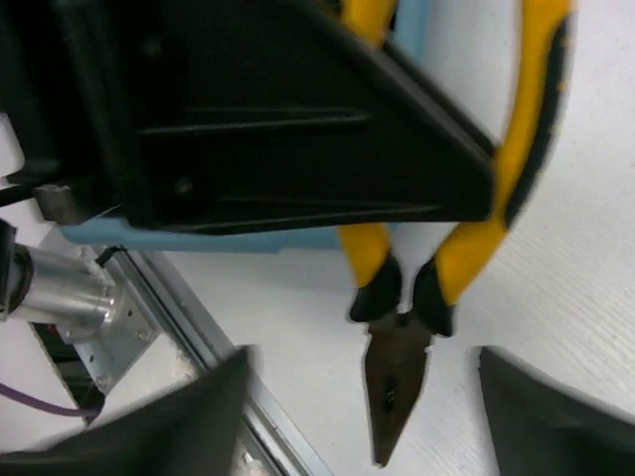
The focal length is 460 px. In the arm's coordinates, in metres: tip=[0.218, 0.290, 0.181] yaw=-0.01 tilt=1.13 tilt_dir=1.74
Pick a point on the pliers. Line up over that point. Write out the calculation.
Pliers: at (395, 357)
Spot straight below the gripper: (369, 359)
Gap right in the picture ≈ 0.009 m
Gap up in the picture ≈ 0.000 m
Picture right, in the arm's axes = (cos(yaw), sin(yaw)) = (cos(-0.01), sin(-0.01)) = (1.000, -0.010)
Picture up, in the arm's axes = (-sin(yaw), cos(yaw)) = (0.010, 1.000)
Move = gap right × picture right + gap up × picture up = 0.009 × (1.000, -0.010) + 0.000 × (0.010, 1.000) = (0.009, 0.000) m
New position = tip + move = (0.218, 0.290) + (0.009, 0.000) = (0.227, 0.290) m
Length of the move = √(0.009² + 0.000²) = 0.009 m
Lined up before moving (within 0.02 m)? 0.009 < 0.02, so yes
